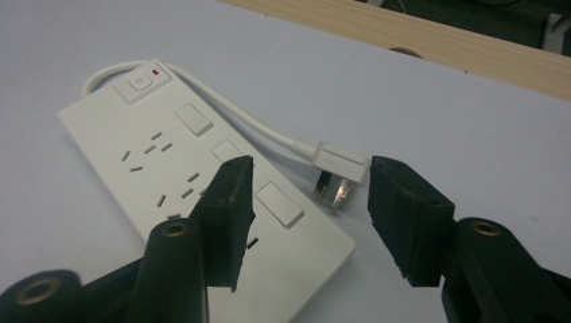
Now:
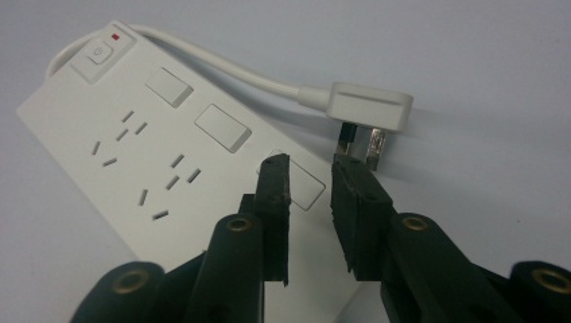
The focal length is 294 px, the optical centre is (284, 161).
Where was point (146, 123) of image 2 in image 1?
[171, 143]
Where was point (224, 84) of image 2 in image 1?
[234, 124]
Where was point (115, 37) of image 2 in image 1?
[155, 72]
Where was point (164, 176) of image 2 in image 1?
[181, 187]
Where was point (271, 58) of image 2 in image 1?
[274, 112]
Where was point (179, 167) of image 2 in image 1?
[194, 182]
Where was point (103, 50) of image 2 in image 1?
[143, 80]
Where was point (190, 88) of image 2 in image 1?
[211, 124]
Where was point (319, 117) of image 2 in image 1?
[306, 165]
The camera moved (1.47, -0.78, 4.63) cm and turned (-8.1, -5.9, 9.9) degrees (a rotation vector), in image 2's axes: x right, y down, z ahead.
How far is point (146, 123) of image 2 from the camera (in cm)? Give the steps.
Same point in image 1: (171, 143)
Lens distortion: small
With the camera's turn undone = (171, 143) rotated by (8.1, 5.9, -9.9) degrees = (198, 119)
Shift in x = 198 - 146 = 52 px
Pixels from centre = 198 - 284 = -86 px
Depth = (focal length · move right - pixels from centre · move ahead) / shift = (294 · 1.47 - (-86) · 4.63) / 52 = (432.18 - (-398.18)) / 52 = 830.36 / 52 = 16.0 cm
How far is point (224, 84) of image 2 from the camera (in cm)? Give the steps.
Same point in image 1: (234, 124)
Lens distortion: small
With the camera's turn undone = (234, 124) rotated by (8.1, 5.9, -9.9) degrees = (254, 88)
Shift in x = 254 - 224 = 30 px
Pixels from centre = 254 - 284 = -30 px
Depth = (focal length · move right - pixels from centre · move ahead) / shift = (294 · 1.47 - (-30) · 4.63) / 30 = (432.18 - (-138.9)) / 30 = 571.08 / 30 = 19.0 cm
